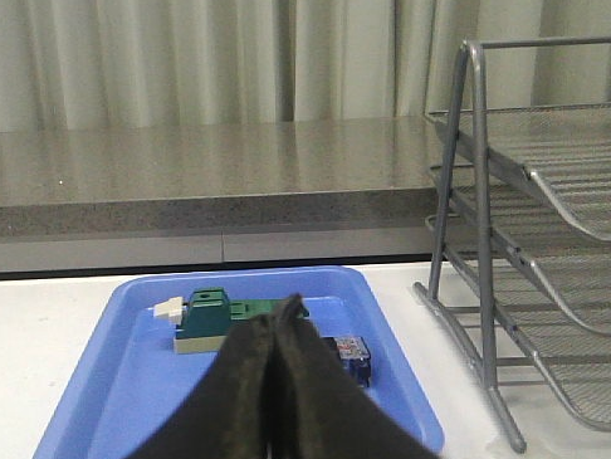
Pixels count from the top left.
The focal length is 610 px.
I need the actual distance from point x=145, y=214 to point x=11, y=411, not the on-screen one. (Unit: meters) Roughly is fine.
0.30 m

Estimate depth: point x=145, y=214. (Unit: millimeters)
733 mm

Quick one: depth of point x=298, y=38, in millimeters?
1245 mm

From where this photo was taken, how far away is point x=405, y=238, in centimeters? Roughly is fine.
77 cm

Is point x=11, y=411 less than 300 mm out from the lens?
Nope

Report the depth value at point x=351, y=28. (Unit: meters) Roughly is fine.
1.24 m

